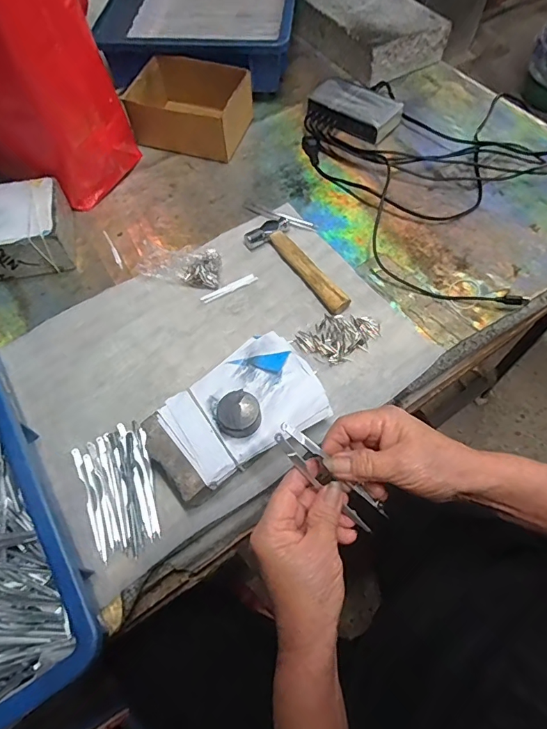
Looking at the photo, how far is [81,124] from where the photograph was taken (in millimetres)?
530

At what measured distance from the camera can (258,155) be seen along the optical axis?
63.0 centimetres

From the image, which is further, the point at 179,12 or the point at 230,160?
the point at 179,12

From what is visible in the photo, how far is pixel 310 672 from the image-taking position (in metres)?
0.267

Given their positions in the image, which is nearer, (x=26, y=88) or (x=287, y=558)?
(x=287, y=558)

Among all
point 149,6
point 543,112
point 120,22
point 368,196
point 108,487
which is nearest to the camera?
point 108,487

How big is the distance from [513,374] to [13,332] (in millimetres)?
1005

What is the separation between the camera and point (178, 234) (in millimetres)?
560

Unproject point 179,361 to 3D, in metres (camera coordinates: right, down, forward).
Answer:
(-0.103, -0.003, 0.486)

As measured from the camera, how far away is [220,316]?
510 mm

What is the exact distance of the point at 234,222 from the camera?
57.6cm

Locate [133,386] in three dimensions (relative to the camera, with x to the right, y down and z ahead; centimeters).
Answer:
(-14.9, 2.3, 47.2)

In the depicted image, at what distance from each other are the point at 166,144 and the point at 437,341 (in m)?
0.464

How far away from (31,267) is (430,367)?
474mm

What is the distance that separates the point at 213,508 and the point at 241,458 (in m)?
0.058

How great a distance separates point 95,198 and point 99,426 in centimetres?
33.2

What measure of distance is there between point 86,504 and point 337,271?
1.223 feet

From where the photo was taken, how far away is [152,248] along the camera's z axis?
51.4 centimetres

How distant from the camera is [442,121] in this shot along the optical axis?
661mm

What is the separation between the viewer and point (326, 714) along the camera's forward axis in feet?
0.855

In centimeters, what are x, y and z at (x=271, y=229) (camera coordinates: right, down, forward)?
(-0.3, -16.7, 54.6)

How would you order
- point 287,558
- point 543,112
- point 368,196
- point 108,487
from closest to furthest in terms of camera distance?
point 287,558
point 108,487
point 368,196
point 543,112

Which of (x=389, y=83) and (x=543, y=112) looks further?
(x=543, y=112)
